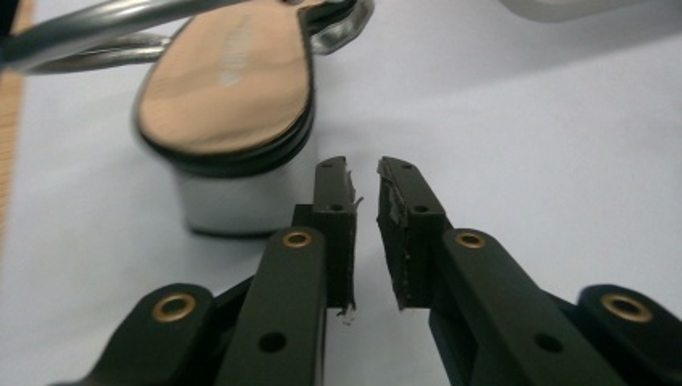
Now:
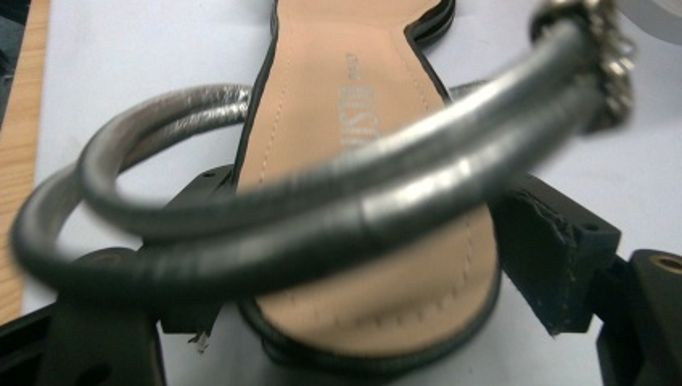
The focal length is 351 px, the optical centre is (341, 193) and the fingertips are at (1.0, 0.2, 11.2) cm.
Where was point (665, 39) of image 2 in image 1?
[530, 18]
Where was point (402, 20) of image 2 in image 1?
[303, 1]
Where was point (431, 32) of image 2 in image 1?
[331, 18]
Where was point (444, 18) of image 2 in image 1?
[347, 4]
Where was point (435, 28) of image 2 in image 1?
[335, 14]
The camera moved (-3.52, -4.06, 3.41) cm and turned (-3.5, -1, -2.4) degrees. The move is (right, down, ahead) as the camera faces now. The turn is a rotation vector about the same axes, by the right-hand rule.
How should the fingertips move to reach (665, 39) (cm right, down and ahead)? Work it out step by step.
Same point in image 1: (530, 18)
Lens distortion: small
With the camera's turn undone = (530, 18) rotated by (3.5, 1, 2.4) degrees = (552, -3)
Shift in x = 552 - 665 = -113 px
Pixels from centre = 552 - 341 = 211 px
Depth = (focal length * move right - pixels from centre * move ahead) / shift = (351 * (-3.52) - 211 * 3.41) / (-113) = (-1235.52 - 719.51) / (-113) = -1955.03 / (-113) = 17.3 cm
Right of the camera ≈ 16.1 cm
Down from the camera ≈ -7.7 cm
Offset = (right, down, depth) - fingertips = (16.1, -7.7, 17.3) - (1.0, 0.2, 11.2) = (15.1, -7.9, 6.1) cm
Between the fingers? no
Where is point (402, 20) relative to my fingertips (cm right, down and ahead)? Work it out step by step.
Same point in image 1: (303, 1)
Lens distortion: small
With the camera's turn undone = (303, 1) rotated by (3.5, 1, 2.4) degrees = (317, -29)
Shift in x = 317 - 402 = -85 px
Pixels from centre = 317 - 341 = -24 px
Depth = (focal length * move right - pixels from centre * move ahead) / shift = (351 * (-3.52) - (-24) * 3.41) / (-85) = (-1235.52 - (-81.84)) / (-85) = -1153.68 / (-85) = 13.6 cm
Right of the camera = (x - centre x) * depth / focal length = (402 - 341) * 13.6 / 351 = 2.4 cm
Down from the camera = (y - centre y) * depth / focal length = (20 - 193) * 13.6 / 351 = -6.7 cm
Offset = (right, down, depth) - fingertips = (2.4, -6.7, 13.6) - (1.0, 0.2, 11.2) = (1.4, -6.9, 2.4) cm
Between the fingers? no
